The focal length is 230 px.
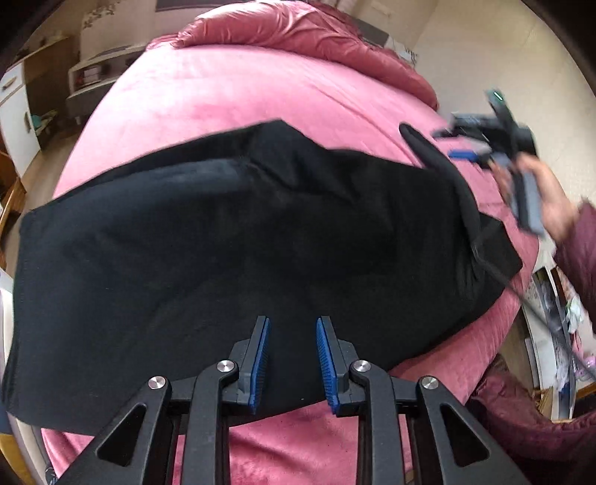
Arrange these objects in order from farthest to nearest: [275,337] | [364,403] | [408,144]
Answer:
[408,144] → [275,337] → [364,403]

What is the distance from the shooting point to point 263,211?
0.614ft

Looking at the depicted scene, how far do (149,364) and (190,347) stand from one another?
0.032 meters

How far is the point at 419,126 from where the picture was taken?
546mm

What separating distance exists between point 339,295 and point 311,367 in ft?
0.201

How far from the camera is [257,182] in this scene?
0.640 ft

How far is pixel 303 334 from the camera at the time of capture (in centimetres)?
15.5

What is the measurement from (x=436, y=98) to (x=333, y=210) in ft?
5.520

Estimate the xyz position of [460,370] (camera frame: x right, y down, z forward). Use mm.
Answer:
(195, 126, 192)

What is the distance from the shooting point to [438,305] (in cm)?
19.9

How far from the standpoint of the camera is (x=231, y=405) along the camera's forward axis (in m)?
0.063

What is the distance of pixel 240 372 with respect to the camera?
2.97 inches

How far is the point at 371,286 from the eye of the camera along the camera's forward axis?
18.9cm

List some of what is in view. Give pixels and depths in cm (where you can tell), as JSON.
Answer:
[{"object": "pink bed", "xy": [223, 101], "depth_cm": 28.6}, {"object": "floor", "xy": [516, 349]}, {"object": "dark cord", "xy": [523, 300]}]

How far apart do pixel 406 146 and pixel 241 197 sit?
38.1 centimetres

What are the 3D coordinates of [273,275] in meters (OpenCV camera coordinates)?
(-0.014, 0.011, 0.167)

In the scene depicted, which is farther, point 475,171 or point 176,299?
point 475,171

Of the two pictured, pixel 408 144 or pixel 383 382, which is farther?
pixel 408 144
